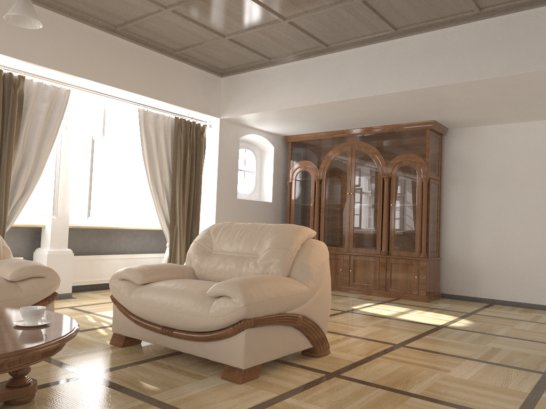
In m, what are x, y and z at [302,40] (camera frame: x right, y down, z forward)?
(0.32, -1.78, 5.13)

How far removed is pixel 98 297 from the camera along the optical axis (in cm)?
534

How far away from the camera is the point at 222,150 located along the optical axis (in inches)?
251

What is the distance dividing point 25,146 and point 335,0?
3.21 metres

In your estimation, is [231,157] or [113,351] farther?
[231,157]

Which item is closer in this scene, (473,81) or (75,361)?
(75,361)

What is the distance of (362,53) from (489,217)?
2.74m

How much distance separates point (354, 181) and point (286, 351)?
13.4ft

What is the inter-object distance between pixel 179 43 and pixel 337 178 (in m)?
2.88

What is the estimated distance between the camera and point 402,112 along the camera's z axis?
5.65 meters

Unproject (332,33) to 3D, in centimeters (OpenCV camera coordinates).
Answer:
(62, -178, 490)

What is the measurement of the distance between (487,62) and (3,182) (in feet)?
14.8

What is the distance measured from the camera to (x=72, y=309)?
456 cm

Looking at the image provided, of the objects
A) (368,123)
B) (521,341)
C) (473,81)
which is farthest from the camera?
(368,123)

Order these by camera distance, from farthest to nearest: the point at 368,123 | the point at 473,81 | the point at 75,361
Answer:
the point at 368,123
the point at 473,81
the point at 75,361

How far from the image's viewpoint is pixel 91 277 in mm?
5724

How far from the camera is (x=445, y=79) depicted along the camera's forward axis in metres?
4.54

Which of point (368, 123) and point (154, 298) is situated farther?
point (368, 123)

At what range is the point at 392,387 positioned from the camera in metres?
2.65

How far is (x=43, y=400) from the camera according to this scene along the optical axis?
226 cm

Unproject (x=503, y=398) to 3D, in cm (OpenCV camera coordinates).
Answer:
(124, 104, 254)

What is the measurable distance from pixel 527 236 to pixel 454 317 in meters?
1.72

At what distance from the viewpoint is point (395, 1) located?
418 cm
